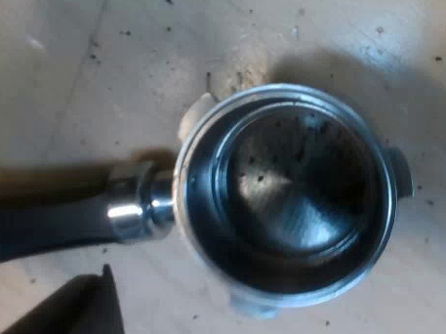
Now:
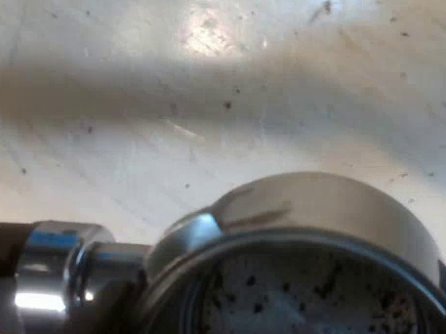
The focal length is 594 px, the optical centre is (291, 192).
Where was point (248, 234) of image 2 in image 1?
moved
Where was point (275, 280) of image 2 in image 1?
moved
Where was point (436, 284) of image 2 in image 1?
on the gripper
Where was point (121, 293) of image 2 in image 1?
on the gripper
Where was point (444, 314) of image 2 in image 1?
on the gripper
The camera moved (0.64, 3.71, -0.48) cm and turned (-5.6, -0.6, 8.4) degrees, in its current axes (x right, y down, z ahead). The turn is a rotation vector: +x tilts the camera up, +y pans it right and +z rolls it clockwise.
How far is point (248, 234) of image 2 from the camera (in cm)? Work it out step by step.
In image 1: it moved, so can't triangulate
Depth by eye ≈ 9.9 cm
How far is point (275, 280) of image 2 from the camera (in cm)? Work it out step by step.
In image 1: it moved, so can't triangulate
Depth by eye ≈ 11.7 cm
